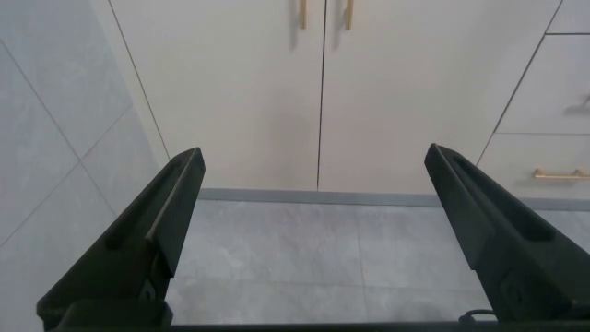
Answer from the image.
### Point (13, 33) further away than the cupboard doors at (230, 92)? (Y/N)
N

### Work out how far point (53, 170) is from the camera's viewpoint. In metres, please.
It's roughly 0.482 m from the lens.

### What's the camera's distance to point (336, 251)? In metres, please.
0.890 m or so.

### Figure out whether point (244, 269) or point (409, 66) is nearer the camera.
Point (409, 66) is nearer the lens.

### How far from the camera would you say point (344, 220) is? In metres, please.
Close to 0.966 m.

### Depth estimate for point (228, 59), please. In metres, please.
0.631 m from the camera.

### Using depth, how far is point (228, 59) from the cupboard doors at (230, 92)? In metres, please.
About 0.078 m.

